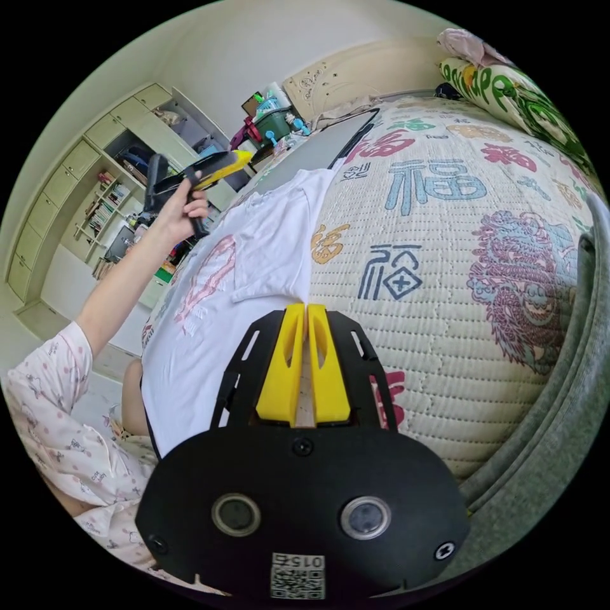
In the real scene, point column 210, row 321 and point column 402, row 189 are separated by 475 millimetres, point to point.
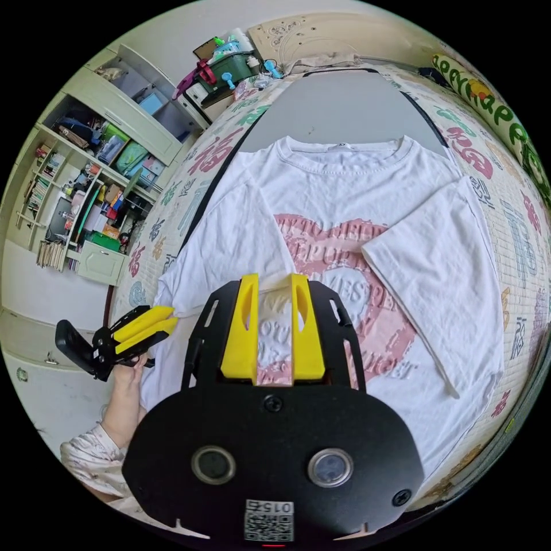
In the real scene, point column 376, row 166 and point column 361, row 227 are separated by 144 millimetres, point to point.
